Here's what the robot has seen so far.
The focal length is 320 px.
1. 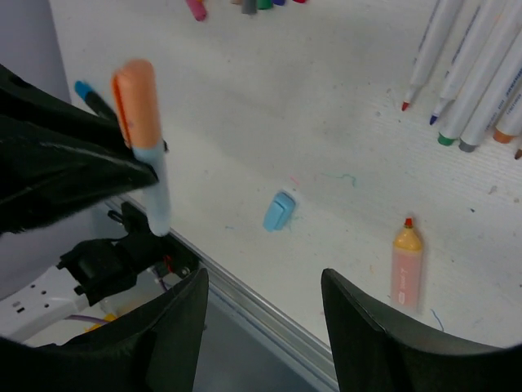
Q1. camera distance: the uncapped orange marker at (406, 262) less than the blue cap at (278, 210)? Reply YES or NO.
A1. YES

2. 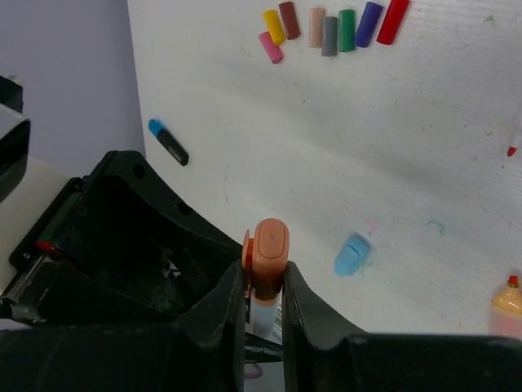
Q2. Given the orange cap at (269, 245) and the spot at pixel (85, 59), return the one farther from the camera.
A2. The spot at pixel (85, 59)

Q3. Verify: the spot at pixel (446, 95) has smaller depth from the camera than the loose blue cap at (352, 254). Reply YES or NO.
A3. YES

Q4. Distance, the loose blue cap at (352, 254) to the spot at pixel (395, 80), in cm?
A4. Around 16.2 centimetres

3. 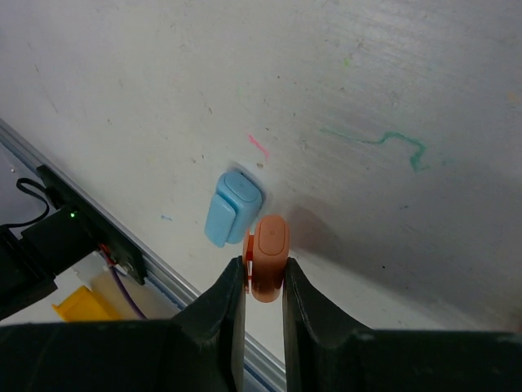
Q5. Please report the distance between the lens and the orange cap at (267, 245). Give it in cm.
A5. Around 12.8 centimetres

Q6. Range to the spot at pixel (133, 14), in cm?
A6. Around 14.3 centimetres

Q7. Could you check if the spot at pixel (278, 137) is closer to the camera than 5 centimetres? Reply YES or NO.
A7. NO

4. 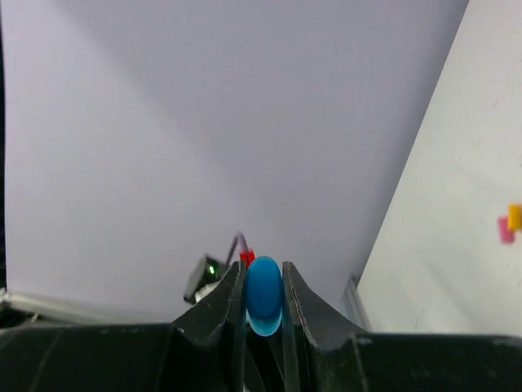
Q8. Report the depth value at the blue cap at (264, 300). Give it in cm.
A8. Around 12.7 centimetres

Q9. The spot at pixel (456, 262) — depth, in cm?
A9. Around 46.5 centimetres

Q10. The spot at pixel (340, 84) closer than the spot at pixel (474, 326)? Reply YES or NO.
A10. NO

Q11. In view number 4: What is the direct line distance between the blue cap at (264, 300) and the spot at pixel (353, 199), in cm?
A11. Around 67.7 centimetres

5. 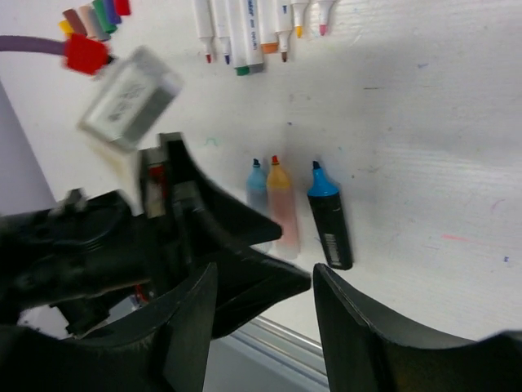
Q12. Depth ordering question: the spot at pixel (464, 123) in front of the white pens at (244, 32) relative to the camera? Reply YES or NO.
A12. YES

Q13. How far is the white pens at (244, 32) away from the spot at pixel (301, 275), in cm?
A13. Around 18.2 centimetres

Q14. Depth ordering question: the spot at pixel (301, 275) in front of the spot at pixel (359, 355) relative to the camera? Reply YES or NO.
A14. NO

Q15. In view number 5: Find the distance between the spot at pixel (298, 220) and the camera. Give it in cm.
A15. Around 30.0 centimetres

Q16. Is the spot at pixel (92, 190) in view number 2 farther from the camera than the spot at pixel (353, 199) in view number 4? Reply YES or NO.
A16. NO

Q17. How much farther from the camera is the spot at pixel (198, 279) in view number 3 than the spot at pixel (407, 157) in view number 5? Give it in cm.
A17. 6.2 centimetres

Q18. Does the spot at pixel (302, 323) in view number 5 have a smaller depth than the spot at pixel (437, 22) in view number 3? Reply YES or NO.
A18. NO

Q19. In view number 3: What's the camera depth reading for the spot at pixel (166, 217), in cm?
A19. Around 24.8 centimetres

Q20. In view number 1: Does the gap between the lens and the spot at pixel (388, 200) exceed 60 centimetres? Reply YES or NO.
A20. NO

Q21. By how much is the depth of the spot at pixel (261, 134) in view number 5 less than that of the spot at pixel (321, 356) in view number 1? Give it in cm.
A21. 13.2 centimetres

